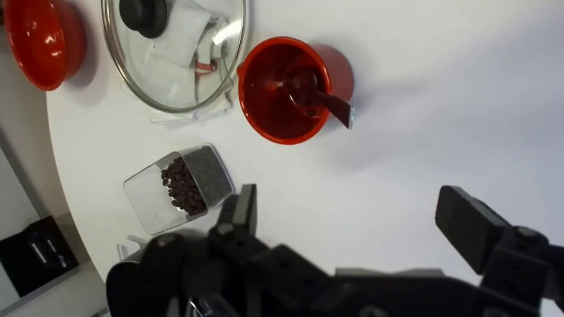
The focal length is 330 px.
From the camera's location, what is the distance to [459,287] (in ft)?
0.298

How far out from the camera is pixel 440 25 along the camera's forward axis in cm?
27.7

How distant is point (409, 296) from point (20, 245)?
147.9 cm

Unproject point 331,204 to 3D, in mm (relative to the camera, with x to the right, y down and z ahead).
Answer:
(58, 53, 383)

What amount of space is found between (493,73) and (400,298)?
0.253m

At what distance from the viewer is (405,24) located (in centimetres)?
29.0

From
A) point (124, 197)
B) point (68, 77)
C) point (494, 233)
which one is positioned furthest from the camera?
point (124, 197)

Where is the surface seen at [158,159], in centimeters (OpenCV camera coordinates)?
(-19.4, 0.1, 52.0)

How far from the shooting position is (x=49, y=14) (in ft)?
1.754

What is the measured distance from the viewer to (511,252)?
0.318ft

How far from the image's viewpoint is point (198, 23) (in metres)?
0.375

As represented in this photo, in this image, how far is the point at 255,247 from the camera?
0.343 ft

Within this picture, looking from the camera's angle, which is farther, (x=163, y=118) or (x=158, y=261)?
(x=163, y=118)

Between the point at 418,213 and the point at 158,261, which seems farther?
the point at 418,213

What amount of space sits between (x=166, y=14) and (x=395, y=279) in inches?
15.51

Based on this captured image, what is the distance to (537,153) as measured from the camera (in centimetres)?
26.8

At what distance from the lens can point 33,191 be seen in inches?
52.05

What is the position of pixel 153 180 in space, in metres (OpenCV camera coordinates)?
(-0.209, 0.035, 0.539)

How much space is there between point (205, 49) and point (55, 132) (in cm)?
46.0

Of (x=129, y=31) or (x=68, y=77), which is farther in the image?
(x=68, y=77)

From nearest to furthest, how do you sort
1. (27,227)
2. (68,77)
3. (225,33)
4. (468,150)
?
(468,150) → (225,33) → (68,77) → (27,227)

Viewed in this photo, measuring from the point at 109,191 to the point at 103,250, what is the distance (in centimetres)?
16.9

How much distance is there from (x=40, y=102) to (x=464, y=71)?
5.693ft
